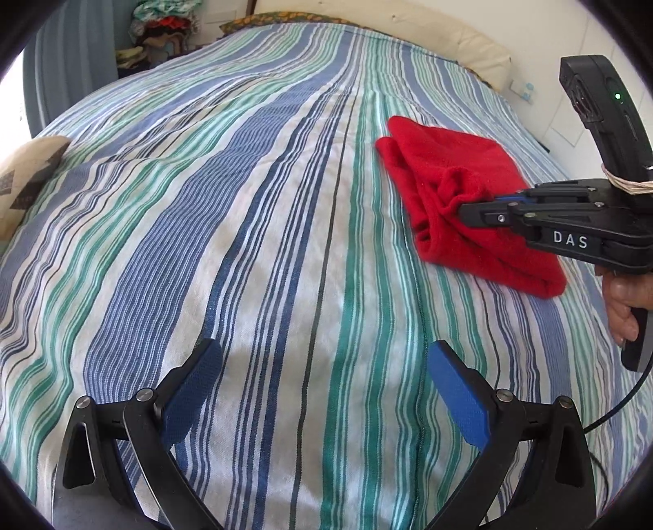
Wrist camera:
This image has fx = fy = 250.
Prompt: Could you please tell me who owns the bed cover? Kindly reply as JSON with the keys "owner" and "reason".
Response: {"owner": null, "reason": "The photo does not show who owns the bed cover, so I can't tell."}

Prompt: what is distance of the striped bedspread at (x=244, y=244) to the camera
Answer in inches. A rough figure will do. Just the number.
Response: 6

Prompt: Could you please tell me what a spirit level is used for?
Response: A spirit level is used to check whether a surface is perfectly horizontal or vertical.

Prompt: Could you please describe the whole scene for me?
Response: A bed with a blue, green and white striped cover fills most of the view, with a folded red cloth lying on it. A hand at the right holds a black gripper device marked "DAS", and the dark jaws of another gripper reach in from the bottom edge. A cushion is at the left and a pile of fabric items is in the background.

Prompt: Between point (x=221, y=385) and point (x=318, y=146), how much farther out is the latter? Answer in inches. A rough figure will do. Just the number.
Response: 5

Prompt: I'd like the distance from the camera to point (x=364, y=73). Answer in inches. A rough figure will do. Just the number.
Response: 28

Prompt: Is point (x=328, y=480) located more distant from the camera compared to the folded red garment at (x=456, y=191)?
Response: Nope

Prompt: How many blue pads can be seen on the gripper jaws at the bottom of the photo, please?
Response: There are two blue pads.

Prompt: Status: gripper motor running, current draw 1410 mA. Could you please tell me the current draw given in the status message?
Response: The current draw is 1410 mA.

